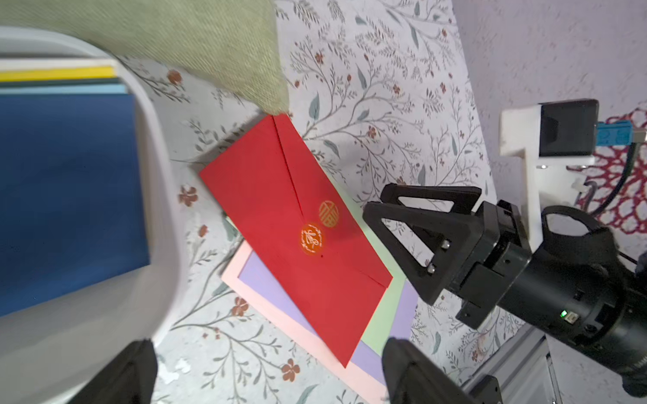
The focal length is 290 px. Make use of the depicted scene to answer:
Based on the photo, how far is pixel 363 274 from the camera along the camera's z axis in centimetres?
32.2

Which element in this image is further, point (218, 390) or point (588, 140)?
point (218, 390)

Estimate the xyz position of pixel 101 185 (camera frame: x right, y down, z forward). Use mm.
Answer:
(-117, -8, 137)

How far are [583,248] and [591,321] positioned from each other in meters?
0.04

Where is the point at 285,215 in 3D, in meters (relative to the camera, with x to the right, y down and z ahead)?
(-0.038, 0.011, 0.270)

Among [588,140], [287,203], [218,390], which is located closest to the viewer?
[588,140]

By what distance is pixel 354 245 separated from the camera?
0.32 metres

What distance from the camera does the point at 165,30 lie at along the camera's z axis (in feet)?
0.48

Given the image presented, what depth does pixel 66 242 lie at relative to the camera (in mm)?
134

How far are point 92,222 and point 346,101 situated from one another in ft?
0.93

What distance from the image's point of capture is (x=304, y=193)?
0.940 feet

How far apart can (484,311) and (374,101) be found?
25.6cm

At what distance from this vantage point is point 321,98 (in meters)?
0.32

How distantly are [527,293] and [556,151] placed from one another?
0.280 feet

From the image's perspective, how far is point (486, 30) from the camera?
0.61 m

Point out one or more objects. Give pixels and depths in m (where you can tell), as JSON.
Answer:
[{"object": "storage box", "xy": [161, 204]}, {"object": "navy envelope", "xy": [17, 181], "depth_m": 0.111}]

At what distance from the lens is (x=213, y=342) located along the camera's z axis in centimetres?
21.7

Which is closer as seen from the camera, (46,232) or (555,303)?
(46,232)
